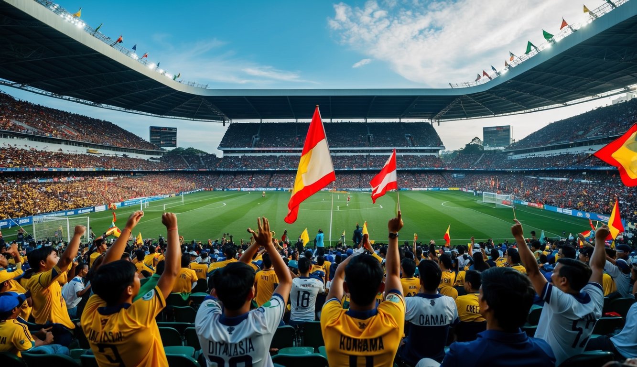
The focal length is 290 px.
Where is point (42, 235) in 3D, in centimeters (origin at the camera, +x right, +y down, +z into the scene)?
(-2053, 390, 2194)

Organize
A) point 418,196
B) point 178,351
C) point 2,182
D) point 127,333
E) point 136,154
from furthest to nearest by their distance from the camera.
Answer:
1. point 136,154
2. point 418,196
3. point 2,182
4. point 178,351
5. point 127,333

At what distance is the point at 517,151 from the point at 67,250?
76.2 meters

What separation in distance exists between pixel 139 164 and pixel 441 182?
64.0 meters

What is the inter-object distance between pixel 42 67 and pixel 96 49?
9.75 m

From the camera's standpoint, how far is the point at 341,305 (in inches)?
96.2

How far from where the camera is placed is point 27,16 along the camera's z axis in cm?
2300

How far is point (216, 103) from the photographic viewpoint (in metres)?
57.9

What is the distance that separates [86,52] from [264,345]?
39749mm

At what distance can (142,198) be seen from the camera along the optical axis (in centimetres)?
4541

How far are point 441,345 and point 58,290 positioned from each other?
17.9 ft

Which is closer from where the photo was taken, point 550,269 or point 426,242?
point 550,269

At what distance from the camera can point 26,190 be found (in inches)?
1286

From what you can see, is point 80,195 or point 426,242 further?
point 80,195

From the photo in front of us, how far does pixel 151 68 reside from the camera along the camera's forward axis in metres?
40.8

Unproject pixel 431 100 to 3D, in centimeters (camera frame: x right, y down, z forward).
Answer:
(2170, -1598, 5647)

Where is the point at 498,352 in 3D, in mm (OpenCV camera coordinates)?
(1205, 1136, 1977)

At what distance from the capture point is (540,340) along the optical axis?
231 cm

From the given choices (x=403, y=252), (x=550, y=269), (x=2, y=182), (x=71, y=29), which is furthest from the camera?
(x=2, y=182)

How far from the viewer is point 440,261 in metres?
6.32

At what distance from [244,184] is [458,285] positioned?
207 feet

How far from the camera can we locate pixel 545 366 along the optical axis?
197 centimetres

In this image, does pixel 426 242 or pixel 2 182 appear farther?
pixel 2 182
